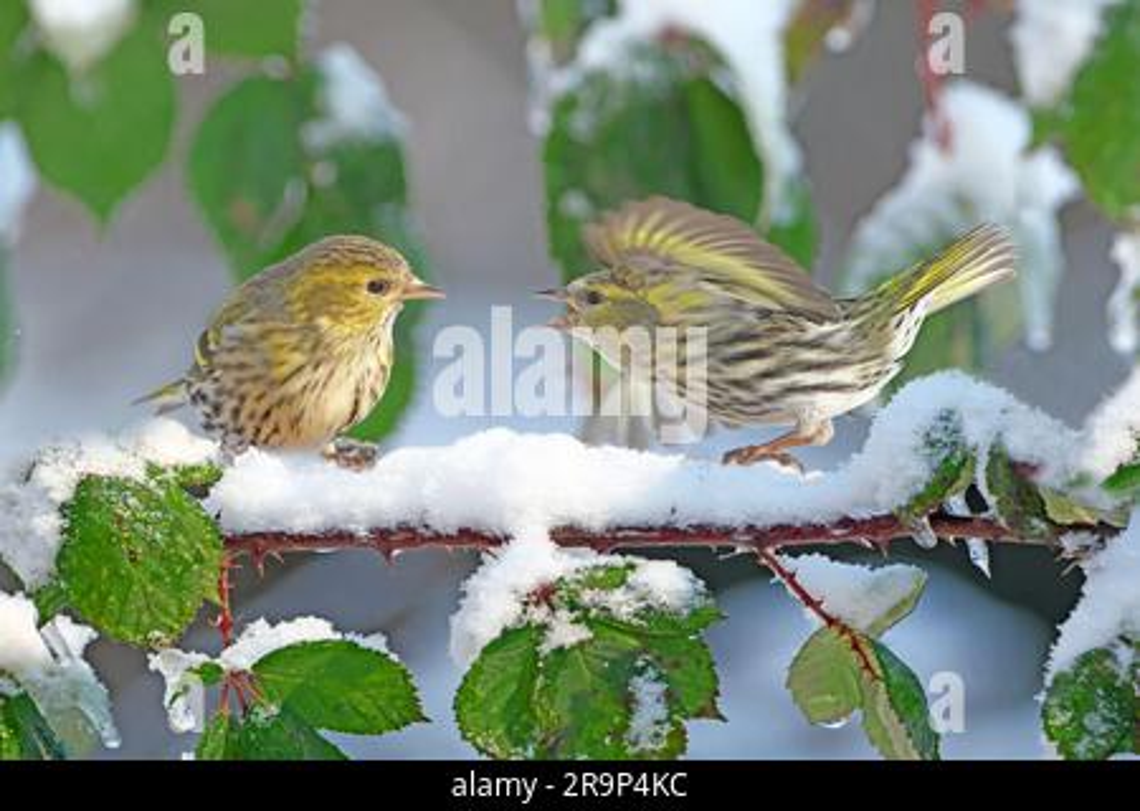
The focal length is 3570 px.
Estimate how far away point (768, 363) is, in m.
0.866
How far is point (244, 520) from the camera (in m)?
0.781
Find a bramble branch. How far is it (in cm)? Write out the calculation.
Pixel: (637, 538)
Opposite edges: (226, 546), (1100, 530)
Size in pixels = sqrt((1100 - 226)^2 + (546 - 530)^2) = 874 px
True size ≈ 19.0 cm
Distance from the camera = focal length * true size / size in pixels = 3570 * 19.0 / 874 = 77.6 cm
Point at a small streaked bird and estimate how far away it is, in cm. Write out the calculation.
Pixel: (758, 315)
Opposite edges: (540, 295), (1012, 274)
Size in pixels = sqrt((1012 - 540)^2 + (295 - 274)^2) = 472 px
True size ≈ 11.3 cm
Distance from the camera = focal length * true size / size in pixels = 3570 * 11.3 / 472 = 85.5 cm
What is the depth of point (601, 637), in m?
0.767
